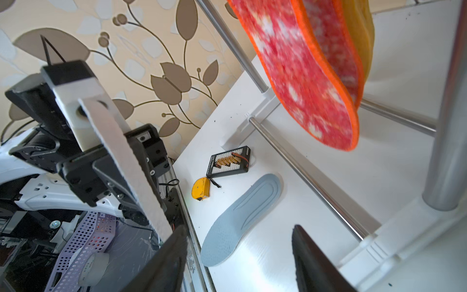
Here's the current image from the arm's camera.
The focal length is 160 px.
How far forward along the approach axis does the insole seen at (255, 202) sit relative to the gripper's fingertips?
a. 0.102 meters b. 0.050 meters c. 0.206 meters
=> c. 0.206 meters
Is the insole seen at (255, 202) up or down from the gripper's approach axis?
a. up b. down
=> b. down
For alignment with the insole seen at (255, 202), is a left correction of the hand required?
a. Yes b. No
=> b. No
